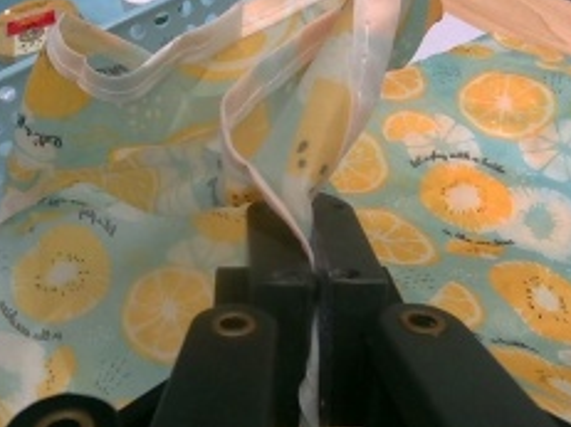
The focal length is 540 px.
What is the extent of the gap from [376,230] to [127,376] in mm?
139

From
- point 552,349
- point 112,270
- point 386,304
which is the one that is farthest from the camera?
point 112,270

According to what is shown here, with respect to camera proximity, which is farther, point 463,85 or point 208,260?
point 463,85

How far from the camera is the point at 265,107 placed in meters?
0.12

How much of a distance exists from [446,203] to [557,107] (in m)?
0.09

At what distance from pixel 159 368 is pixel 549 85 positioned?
0.878 ft

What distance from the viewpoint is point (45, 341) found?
24.7 cm

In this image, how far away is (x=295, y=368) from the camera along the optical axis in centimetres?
8.4

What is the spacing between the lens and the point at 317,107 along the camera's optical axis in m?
0.11

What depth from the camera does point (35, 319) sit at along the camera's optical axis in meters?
0.25

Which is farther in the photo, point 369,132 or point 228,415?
point 369,132

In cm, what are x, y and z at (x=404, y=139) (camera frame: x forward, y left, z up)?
(30.6, -6.6, 4.2)

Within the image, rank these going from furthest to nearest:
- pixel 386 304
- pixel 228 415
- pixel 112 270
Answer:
1. pixel 112 270
2. pixel 386 304
3. pixel 228 415

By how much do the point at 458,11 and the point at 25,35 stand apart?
32.0 cm

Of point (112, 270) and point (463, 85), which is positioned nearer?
point (112, 270)

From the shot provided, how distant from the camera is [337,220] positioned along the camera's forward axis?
101mm

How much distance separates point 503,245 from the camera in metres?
0.27

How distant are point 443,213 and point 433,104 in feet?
0.25

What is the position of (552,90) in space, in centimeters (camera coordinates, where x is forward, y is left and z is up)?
(31.9, -15.3, 7.1)

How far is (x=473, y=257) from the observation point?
265 millimetres

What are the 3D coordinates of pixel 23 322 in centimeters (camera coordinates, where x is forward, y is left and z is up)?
(24.5, 12.4, -5.1)

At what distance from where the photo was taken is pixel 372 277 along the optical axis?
80 mm

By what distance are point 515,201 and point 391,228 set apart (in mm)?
65
